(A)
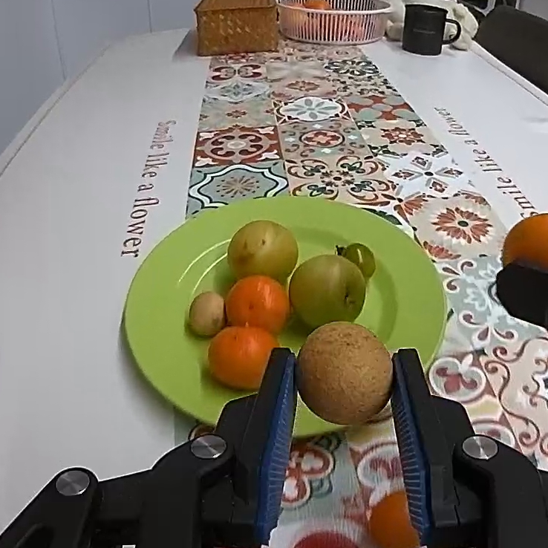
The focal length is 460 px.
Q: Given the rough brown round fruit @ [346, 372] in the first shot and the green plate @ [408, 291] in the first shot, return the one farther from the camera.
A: the green plate
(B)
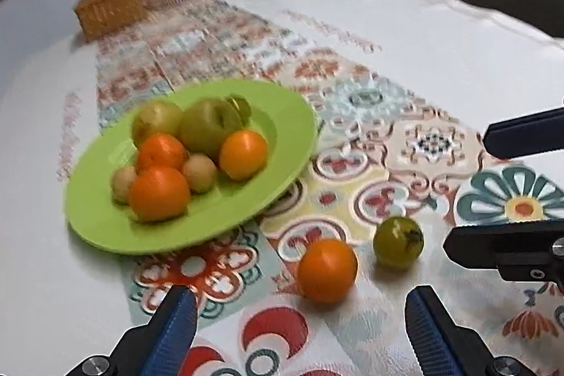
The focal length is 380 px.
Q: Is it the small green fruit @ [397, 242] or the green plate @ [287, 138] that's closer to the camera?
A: the small green fruit
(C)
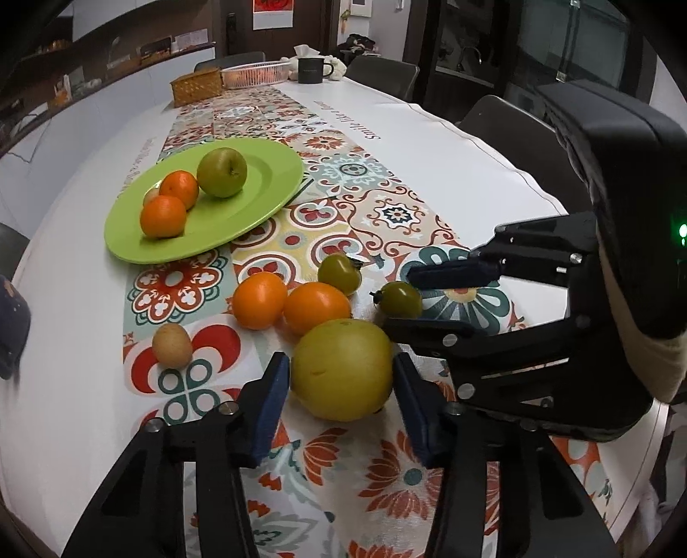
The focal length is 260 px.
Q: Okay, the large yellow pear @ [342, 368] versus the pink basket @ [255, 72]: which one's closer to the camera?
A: the large yellow pear
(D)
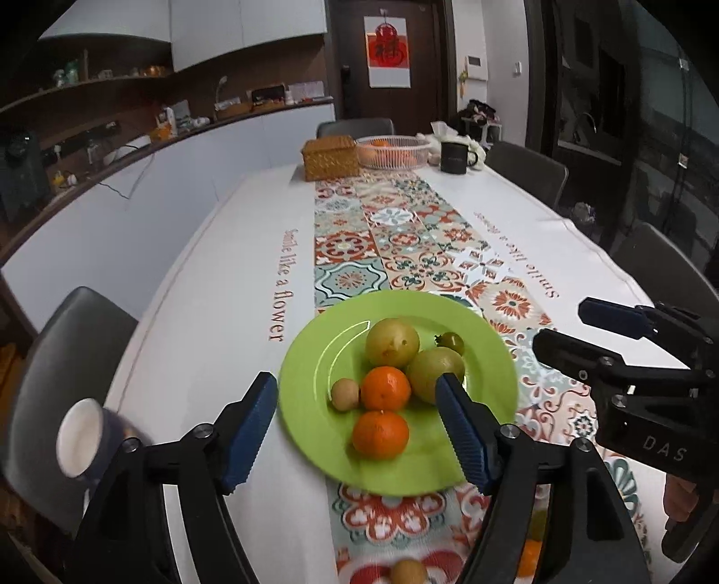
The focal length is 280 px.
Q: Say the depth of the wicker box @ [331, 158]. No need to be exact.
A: 69 centimetres
